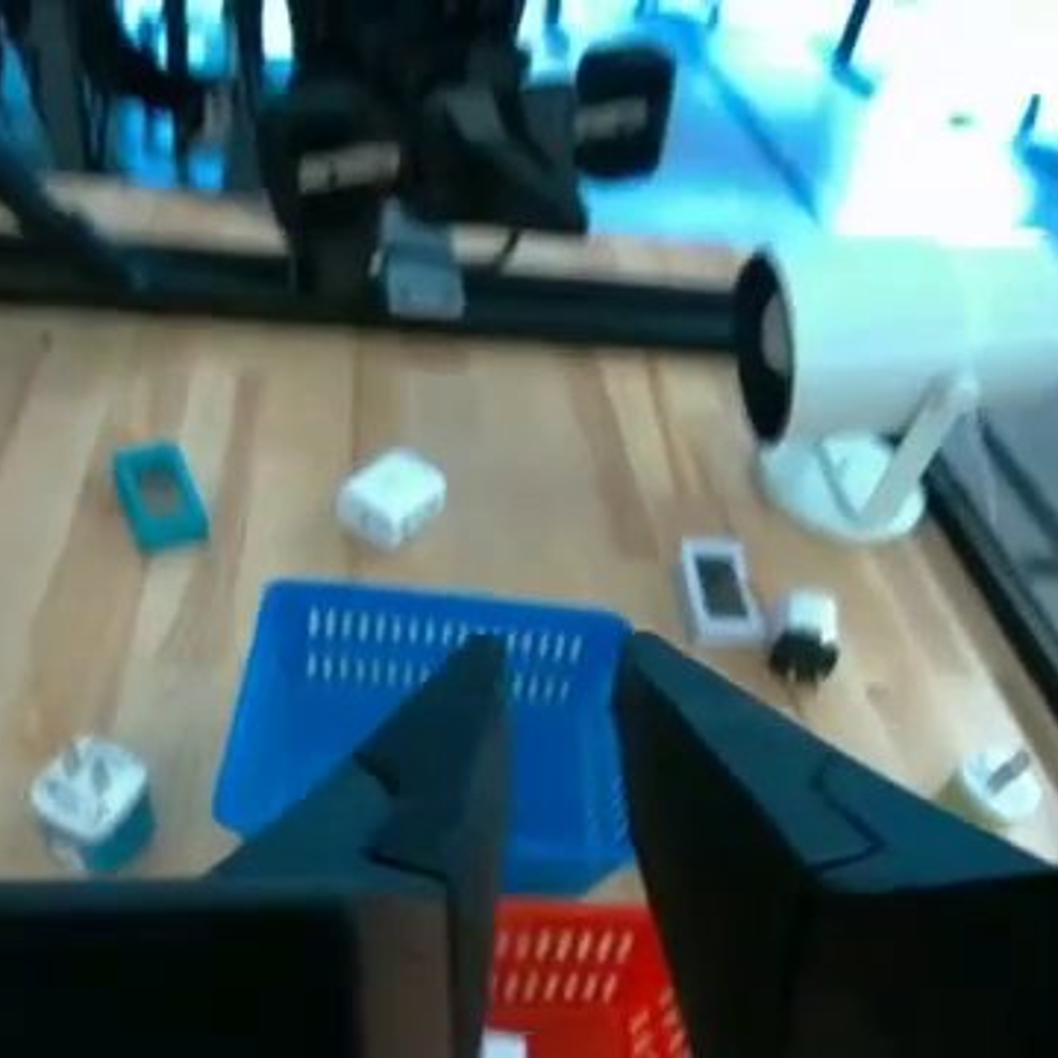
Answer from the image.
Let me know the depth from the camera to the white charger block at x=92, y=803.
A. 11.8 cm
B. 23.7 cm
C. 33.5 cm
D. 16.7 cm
C
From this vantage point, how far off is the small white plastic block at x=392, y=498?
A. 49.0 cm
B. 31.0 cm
A
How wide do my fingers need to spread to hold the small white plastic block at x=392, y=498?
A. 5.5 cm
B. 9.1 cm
A
